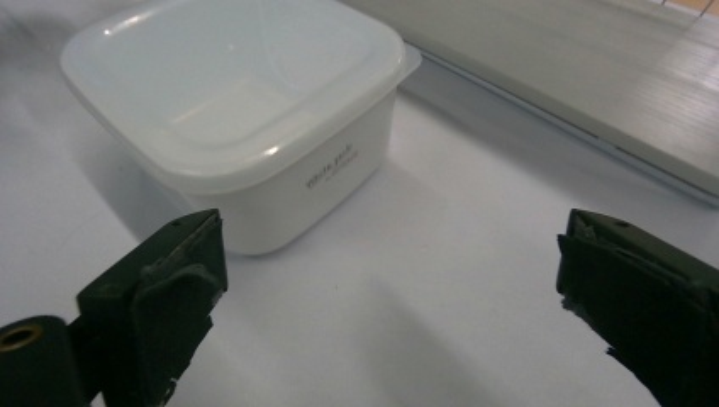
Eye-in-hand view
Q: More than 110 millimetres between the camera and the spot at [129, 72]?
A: yes
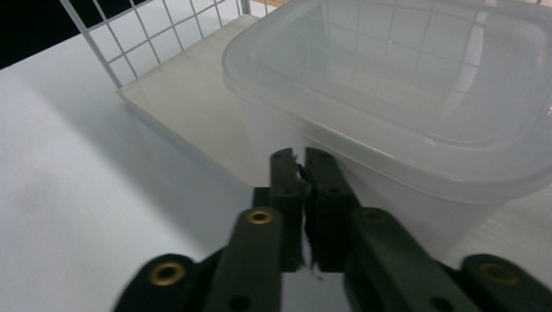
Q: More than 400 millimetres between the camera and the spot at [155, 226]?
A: no
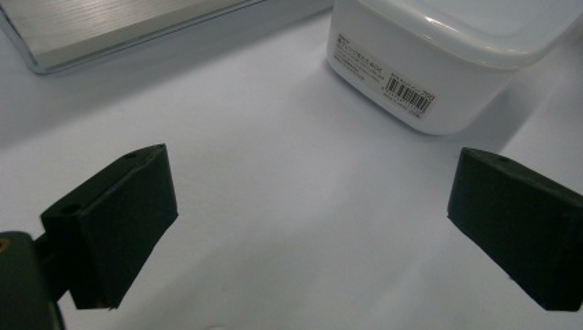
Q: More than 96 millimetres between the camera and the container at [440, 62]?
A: yes
